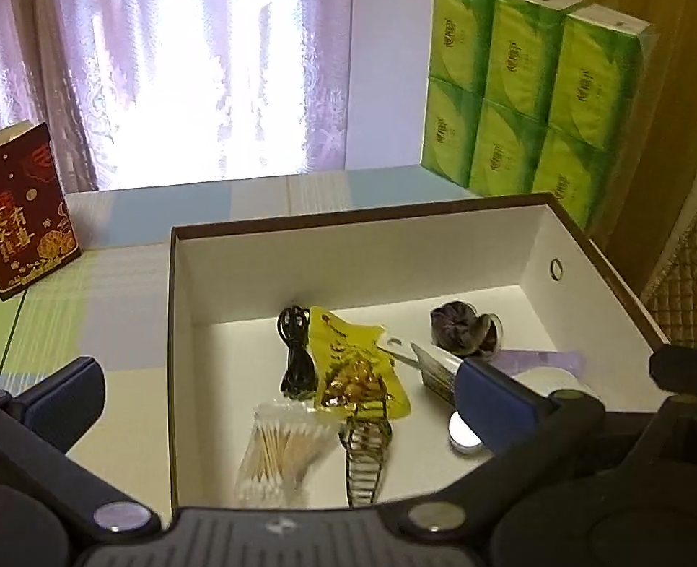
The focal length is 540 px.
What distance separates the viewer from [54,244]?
49.3 centimetres

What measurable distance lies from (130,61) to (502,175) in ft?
3.639

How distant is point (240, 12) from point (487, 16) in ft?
3.101

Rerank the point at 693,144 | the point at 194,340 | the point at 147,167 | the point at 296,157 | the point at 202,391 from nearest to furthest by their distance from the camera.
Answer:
the point at 202,391
the point at 194,340
the point at 693,144
the point at 147,167
the point at 296,157

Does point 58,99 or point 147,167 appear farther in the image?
point 147,167

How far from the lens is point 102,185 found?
1417 mm

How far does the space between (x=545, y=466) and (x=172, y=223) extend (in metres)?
0.571

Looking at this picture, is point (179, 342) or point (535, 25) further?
point (535, 25)

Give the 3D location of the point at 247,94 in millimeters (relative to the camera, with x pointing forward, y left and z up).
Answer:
(1429, 280, 529)

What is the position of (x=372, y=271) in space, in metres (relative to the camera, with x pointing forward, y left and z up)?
(0.483, -0.022, 0.010)

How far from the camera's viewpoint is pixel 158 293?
0.511m

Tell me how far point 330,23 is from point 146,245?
101.9cm

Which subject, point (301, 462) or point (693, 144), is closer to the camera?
point (301, 462)

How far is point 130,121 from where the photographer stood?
4.480 ft

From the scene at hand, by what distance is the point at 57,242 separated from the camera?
1.628 ft

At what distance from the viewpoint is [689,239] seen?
2.815 feet

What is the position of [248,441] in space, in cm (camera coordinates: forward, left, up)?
(39.6, 7.4, -12.2)

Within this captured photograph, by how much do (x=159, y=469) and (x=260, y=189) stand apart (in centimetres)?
37.9

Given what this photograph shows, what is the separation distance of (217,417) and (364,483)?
5.10 inches

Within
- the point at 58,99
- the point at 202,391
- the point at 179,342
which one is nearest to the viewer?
the point at 179,342

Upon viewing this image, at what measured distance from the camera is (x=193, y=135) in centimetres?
147.2

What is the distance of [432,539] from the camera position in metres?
0.061

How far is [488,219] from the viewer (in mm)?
473
